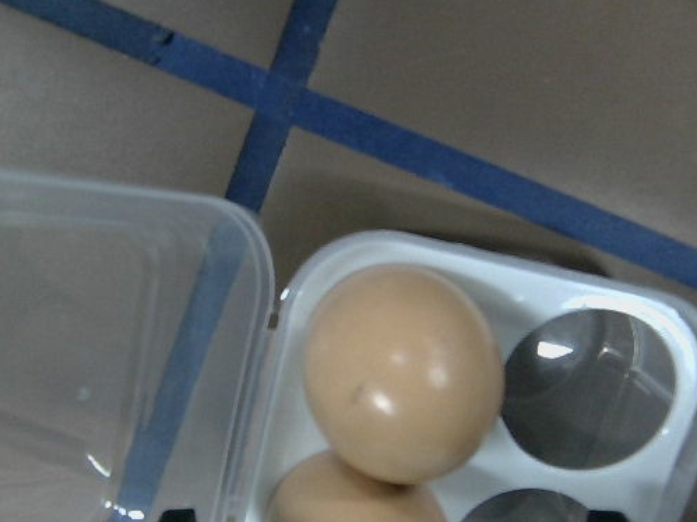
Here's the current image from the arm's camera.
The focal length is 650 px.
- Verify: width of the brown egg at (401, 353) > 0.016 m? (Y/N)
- Y
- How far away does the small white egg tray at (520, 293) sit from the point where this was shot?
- Approximately 0.144 m
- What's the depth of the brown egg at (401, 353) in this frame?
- Approximately 0.121 m
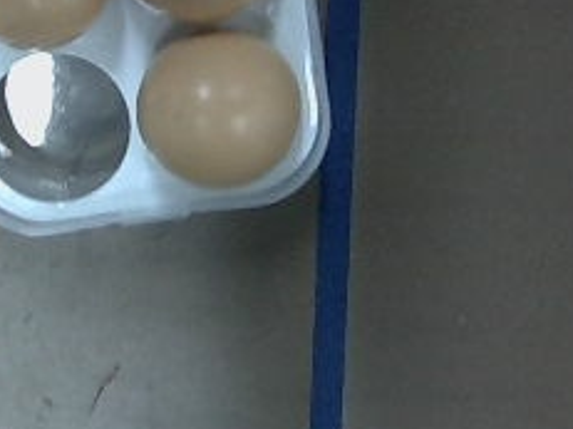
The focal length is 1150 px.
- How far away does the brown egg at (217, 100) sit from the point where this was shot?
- Approximately 0.286 m
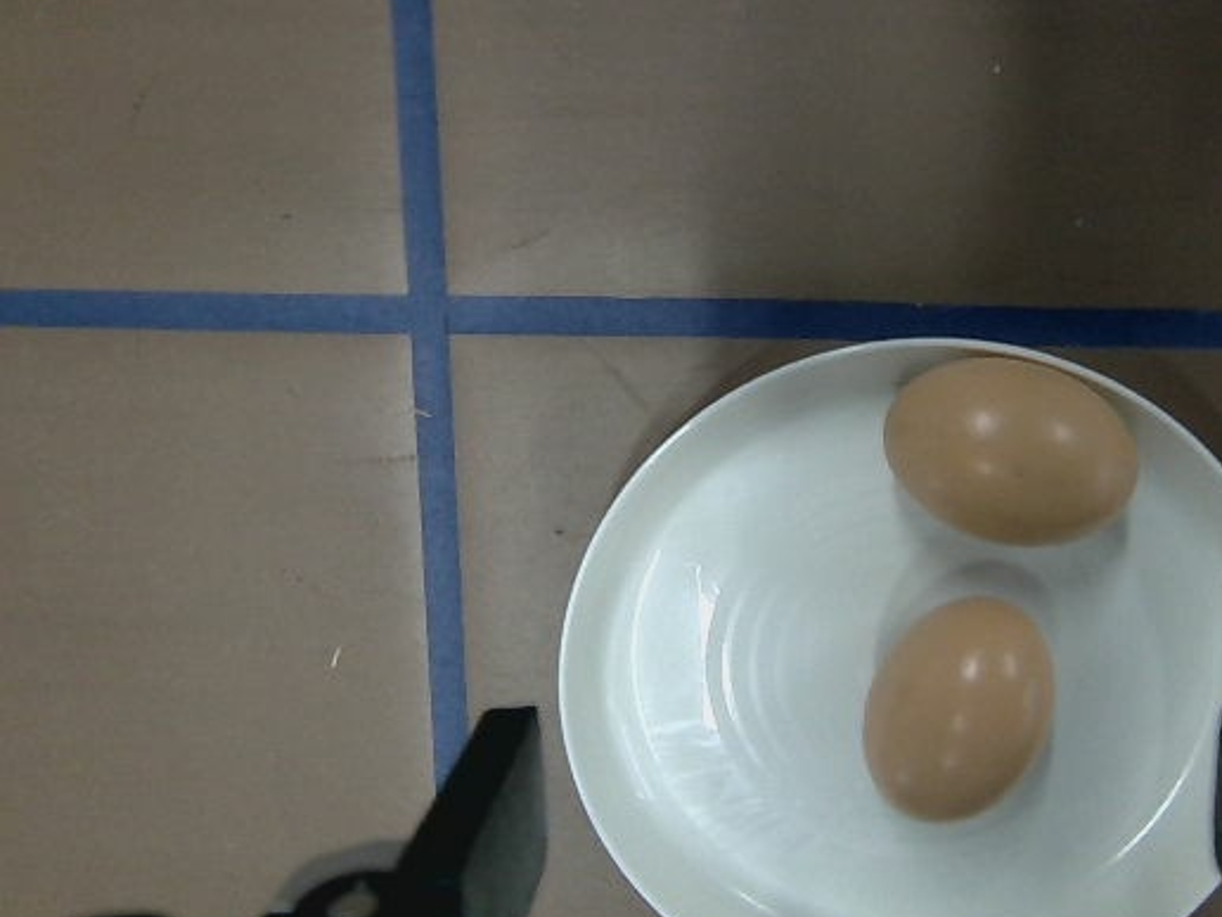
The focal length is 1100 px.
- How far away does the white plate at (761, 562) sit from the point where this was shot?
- Approximately 0.283 m
